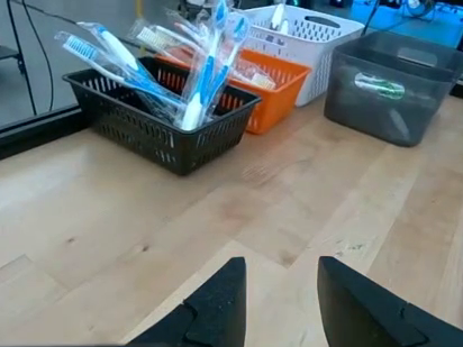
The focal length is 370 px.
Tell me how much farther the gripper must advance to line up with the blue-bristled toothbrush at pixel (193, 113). 24 cm.
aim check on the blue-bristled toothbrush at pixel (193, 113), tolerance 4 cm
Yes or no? No.
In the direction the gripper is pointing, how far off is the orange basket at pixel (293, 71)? 37 cm.
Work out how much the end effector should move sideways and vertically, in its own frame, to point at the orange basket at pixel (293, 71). 5 cm right; 6 cm up.
